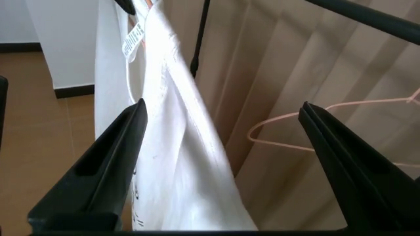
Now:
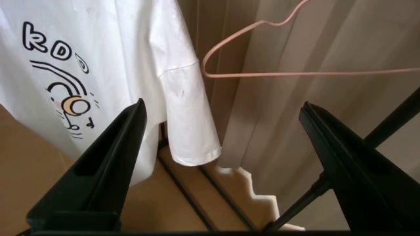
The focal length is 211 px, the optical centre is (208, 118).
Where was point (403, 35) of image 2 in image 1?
[403, 129]
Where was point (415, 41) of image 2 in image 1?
[412, 136]
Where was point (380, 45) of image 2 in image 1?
[384, 132]
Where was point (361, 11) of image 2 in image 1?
[370, 103]
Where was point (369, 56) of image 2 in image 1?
[375, 138]
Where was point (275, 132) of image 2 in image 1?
[283, 185]
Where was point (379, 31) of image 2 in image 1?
[384, 121]
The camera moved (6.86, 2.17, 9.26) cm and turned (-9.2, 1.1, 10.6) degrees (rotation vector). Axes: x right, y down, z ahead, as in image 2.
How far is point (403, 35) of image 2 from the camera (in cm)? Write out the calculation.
In image 1: (403, 129)
Lens distortion: too large to triangulate
Estimated depth ≈ 39.7 cm
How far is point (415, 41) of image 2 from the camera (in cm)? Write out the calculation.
In image 1: (412, 136)
Lens distortion: too large to triangulate
Estimated depth ≈ 39.0 cm
